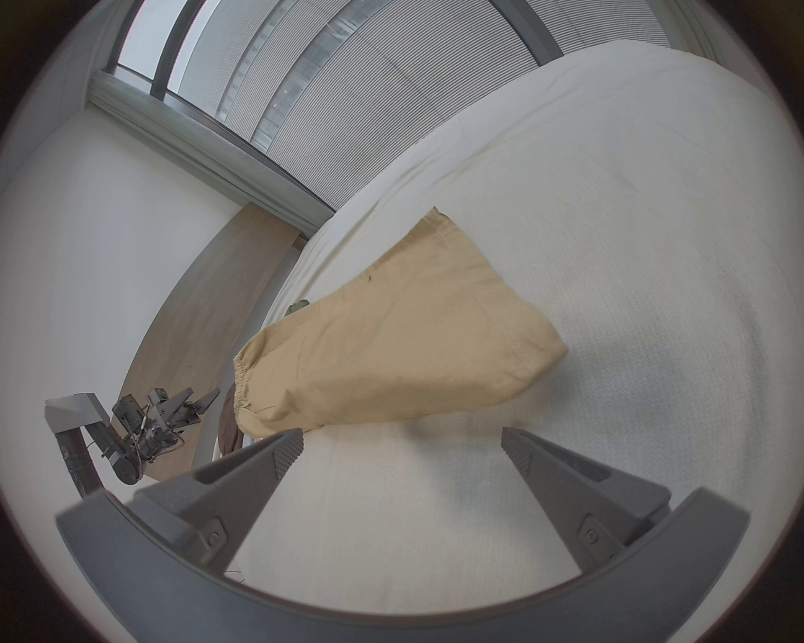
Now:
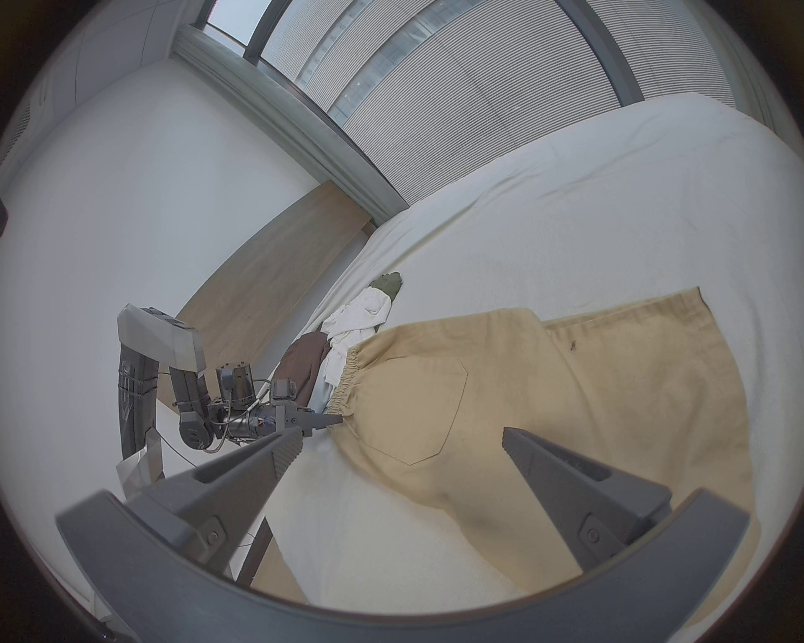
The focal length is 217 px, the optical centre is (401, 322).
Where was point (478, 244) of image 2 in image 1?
[367, 257]
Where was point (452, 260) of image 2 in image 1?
[346, 281]
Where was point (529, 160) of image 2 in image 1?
[435, 144]
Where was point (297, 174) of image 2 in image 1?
[219, 203]
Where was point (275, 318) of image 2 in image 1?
[216, 360]
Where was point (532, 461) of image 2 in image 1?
on the gripper
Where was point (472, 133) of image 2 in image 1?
[384, 125]
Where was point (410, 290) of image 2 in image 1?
hidden
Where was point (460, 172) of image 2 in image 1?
[380, 169]
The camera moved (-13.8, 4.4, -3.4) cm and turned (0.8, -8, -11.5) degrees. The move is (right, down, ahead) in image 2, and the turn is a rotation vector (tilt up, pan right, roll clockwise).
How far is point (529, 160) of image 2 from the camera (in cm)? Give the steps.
Match in image 1: (435, 144)
Lens distortion: too large to triangulate
Depth by eye ≈ 52.8 cm
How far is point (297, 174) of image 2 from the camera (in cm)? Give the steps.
Match in image 1: (219, 203)
Lens distortion: too large to triangulate
Depth by eye ≈ 113.8 cm
